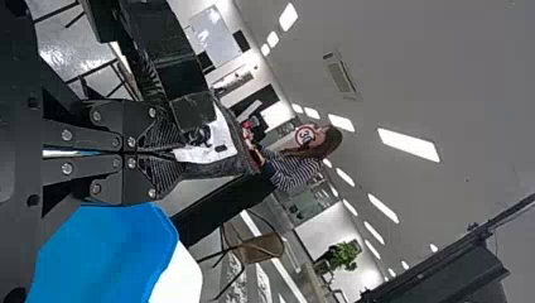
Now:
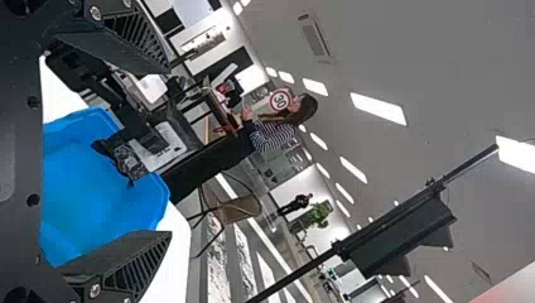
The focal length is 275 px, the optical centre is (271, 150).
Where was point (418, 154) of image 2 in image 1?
[455, 193]
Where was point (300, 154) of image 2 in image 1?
[326, 190]
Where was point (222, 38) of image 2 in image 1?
[250, 77]
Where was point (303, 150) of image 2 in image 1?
[329, 186]
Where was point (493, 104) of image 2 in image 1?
out of view
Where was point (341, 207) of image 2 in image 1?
[370, 248]
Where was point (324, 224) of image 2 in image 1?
[353, 266]
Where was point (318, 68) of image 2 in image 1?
[344, 104]
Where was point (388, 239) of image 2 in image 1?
[426, 292]
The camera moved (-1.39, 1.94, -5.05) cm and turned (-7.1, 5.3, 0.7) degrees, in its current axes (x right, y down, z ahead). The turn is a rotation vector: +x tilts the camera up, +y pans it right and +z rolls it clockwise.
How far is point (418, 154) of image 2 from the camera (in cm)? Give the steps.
Same point in image 1: (455, 193)
Lens distortion: small
With the camera's turn undone = (455, 193) rotated by (7.1, -5.3, -0.7) degrees = (419, 155)
Disparity in x = 419 - 418 = 1 px, too small to triangulate
Depth ~ 354.9 cm
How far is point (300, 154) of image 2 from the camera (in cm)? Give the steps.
Same point in image 1: (326, 190)
Lens distortion: small
With the camera's turn undone = (326, 190) rotated by (7.1, -5.3, -0.7) degrees = (300, 155)
Disparity in y = 155 - 154 = 1 px, too small to triangulate
Depth ~ 658.1 cm
